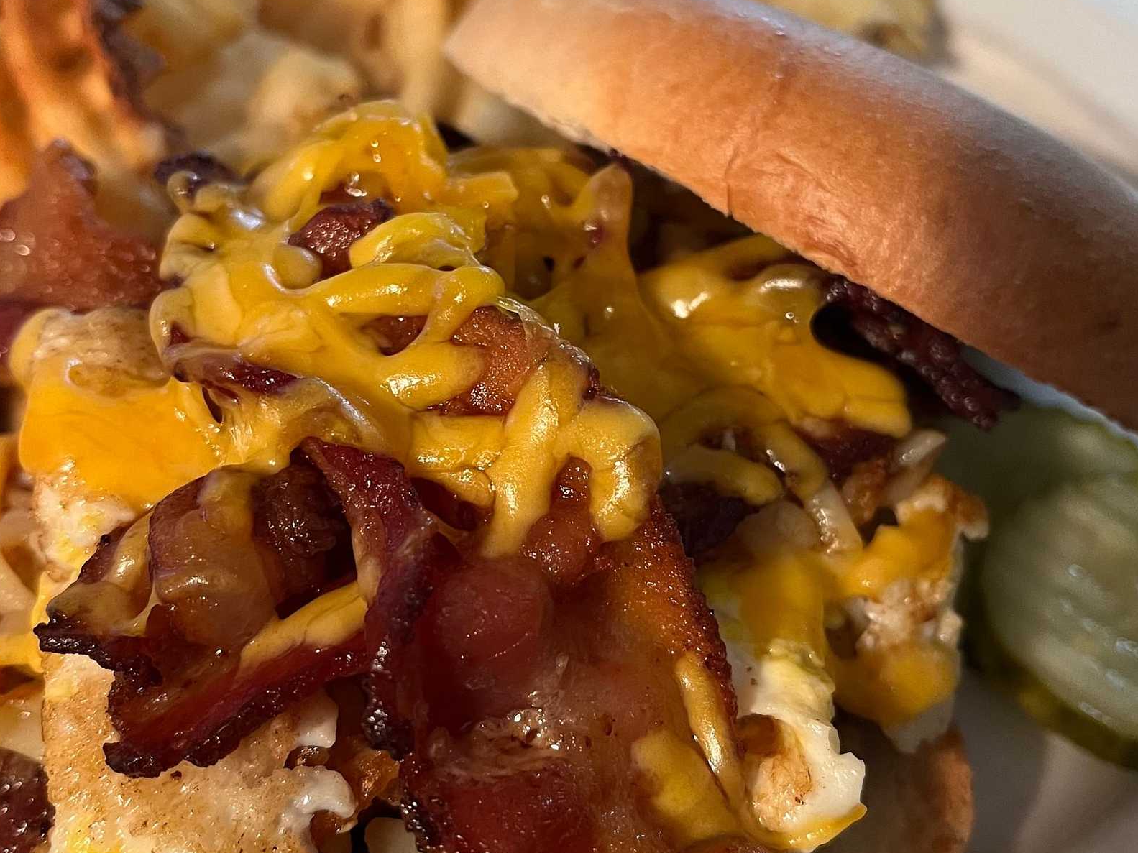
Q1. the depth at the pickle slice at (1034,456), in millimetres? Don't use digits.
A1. Two hundred twenty-one millimetres

